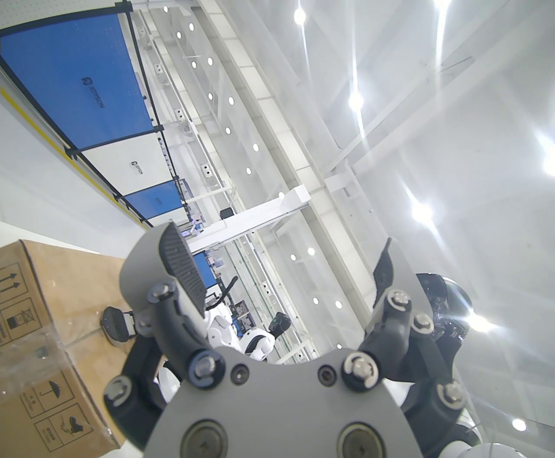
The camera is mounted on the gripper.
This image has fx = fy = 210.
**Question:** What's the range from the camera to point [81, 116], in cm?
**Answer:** 203.3

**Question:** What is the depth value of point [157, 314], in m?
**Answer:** 0.071

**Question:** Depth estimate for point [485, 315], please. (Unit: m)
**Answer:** 3.104

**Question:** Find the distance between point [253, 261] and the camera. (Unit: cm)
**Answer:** 687.9

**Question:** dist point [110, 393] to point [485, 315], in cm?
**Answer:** 469.9

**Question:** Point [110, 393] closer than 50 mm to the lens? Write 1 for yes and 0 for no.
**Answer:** 0

